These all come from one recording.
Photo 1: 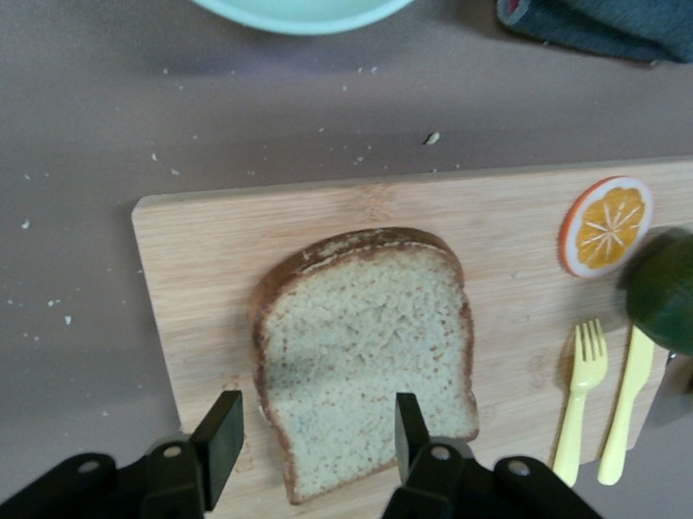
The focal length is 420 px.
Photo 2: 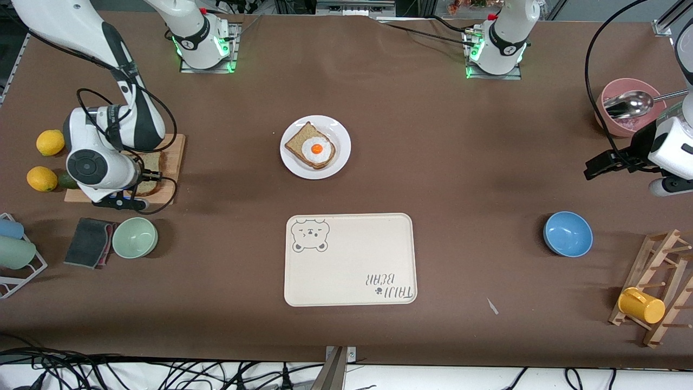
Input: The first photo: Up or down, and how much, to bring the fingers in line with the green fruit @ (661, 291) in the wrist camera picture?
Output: up: 3.8 cm
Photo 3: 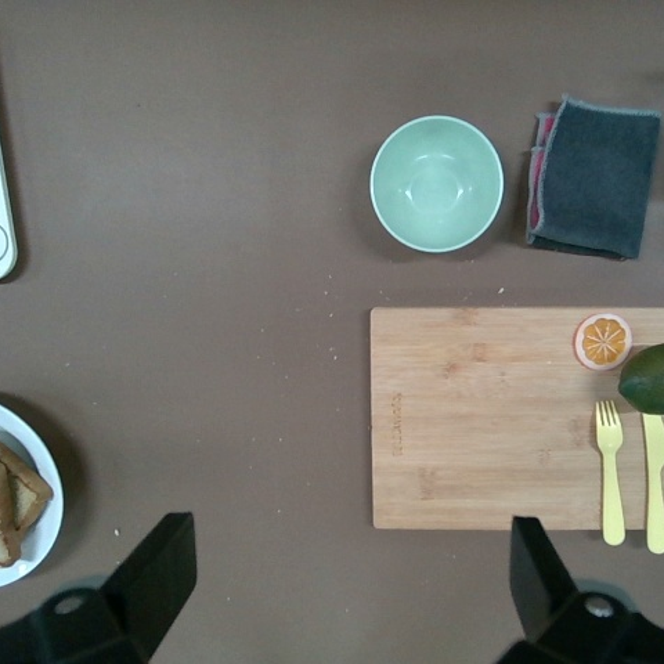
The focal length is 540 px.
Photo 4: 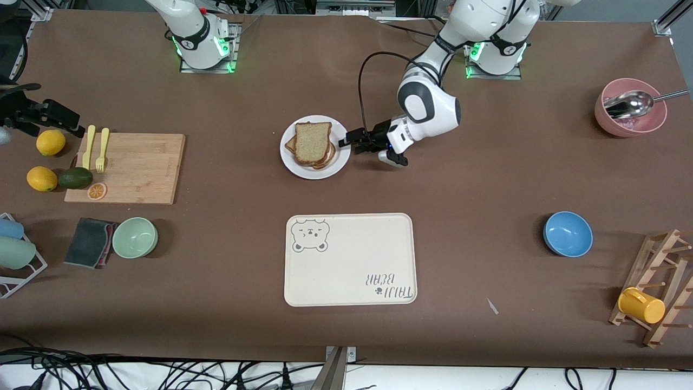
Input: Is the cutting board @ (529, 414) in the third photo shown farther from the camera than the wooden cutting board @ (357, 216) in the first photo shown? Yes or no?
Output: yes
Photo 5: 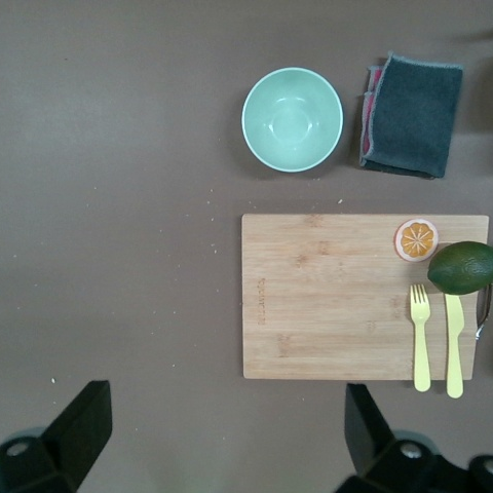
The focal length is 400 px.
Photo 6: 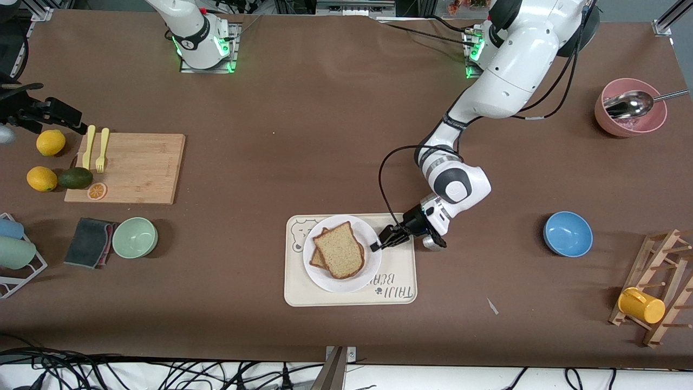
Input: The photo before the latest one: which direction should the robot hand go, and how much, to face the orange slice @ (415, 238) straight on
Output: right: 22.3 cm, up: 3.0 cm
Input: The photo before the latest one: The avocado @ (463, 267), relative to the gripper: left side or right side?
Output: right
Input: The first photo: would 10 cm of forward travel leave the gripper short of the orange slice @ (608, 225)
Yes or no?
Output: no
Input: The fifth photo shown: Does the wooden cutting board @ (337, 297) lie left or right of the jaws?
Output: right
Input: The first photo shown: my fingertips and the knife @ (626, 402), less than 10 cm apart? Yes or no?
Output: no
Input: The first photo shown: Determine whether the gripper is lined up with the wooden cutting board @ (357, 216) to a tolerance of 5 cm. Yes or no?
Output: no
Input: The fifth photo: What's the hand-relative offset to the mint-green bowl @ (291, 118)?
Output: right: 5.6 cm, up: 18.4 cm, forward: 36.8 cm
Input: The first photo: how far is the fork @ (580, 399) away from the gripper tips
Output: approx. 20.6 cm
